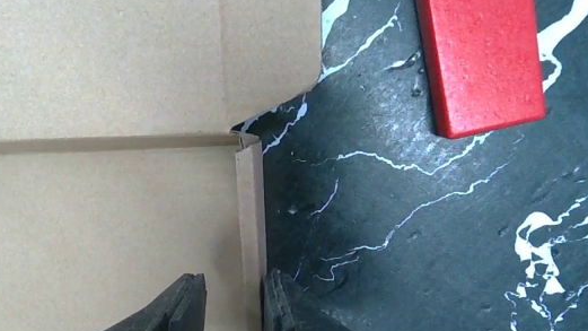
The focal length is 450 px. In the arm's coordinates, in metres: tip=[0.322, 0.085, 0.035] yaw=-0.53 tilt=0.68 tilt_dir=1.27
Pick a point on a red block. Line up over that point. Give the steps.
Red block: at (474, 1)
Spot straight below the gripper: (241, 266)
Offset right in the image ≈ 0.069 m
Offset up in the image ≈ 0.086 m
Image right, in the arm's axes = (cos(yaw), sin(yaw)) = (cos(-0.53), sin(-0.53)) = (0.863, -0.506)
Image up, in the arm's axes = (-sin(yaw), cos(yaw)) = (0.506, 0.863)
Move = offset right × image right + offset up × image up = 0.069 × (0.863, -0.506) + 0.086 × (0.506, 0.863) = (0.103, 0.039) m
New position = tip + move = (0.322, 0.085) + (0.103, 0.039) = (0.425, 0.124) m
Length of the move = √(0.103² + 0.039²) = 0.110 m
Lined up to begin with (within 0.02 m)? 0.110 ≥ 0.02, so no
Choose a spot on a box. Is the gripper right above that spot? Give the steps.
Box: at (72, 171)
Spot straight below the gripper: (241, 266)
Offset right in the image ≈ -0.062 m
Offset up in the image ≈ 0.034 m
Image right, in the arm's axes = (cos(yaw), sin(yaw)) = (cos(-0.53), sin(-0.53)) = (0.863, -0.506)
Image up, in the arm's axes = (-sin(yaw), cos(yaw)) = (0.506, 0.863)
Move = offset right × image right + offset up × image up = -0.062 × (0.863, -0.506) + 0.034 × (0.506, 0.863) = (-0.036, 0.061) m
New position = tip + move = (0.322, 0.085) + (-0.036, 0.061) = (0.286, 0.146) m
Length of the move = √((-0.036)² + 0.061²) = 0.071 m
Lined up (within 0.02 m)? 0.071 ≥ 0.02, so no
